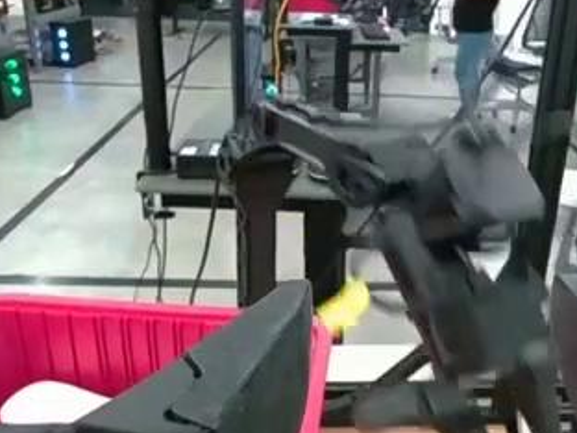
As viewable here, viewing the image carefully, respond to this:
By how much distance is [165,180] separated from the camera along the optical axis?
1311 millimetres

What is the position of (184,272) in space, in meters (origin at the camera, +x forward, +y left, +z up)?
(2.859, 0.466, -0.256)

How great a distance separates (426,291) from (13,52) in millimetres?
5191

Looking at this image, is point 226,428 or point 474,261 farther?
point 474,261

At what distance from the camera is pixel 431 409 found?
1.231ft

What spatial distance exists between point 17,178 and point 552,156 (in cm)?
371.8

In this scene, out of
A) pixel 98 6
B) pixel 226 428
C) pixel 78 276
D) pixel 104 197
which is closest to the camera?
pixel 226 428

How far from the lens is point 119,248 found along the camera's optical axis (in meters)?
3.078

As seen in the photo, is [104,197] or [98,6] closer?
[104,197]

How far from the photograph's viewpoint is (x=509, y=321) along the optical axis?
361 mm

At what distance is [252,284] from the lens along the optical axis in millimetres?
778

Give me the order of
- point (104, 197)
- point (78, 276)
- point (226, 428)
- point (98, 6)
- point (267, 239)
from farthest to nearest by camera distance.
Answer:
point (98, 6), point (104, 197), point (78, 276), point (267, 239), point (226, 428)

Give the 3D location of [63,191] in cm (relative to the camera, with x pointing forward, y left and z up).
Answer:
(368.1, 128.3, 15.0)

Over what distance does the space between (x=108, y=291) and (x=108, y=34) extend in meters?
4.593

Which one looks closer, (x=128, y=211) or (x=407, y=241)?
(x=407, y=241)

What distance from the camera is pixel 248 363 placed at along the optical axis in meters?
0.074

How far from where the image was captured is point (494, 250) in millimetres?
375

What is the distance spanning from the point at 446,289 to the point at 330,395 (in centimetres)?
52.9

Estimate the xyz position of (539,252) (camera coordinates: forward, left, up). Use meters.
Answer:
(0.703, -0.308, -0.045)

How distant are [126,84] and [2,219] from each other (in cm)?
272.3

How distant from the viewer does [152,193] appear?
130.8 centimetres

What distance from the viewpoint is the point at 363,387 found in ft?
2.847

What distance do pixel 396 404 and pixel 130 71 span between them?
20.280 feet
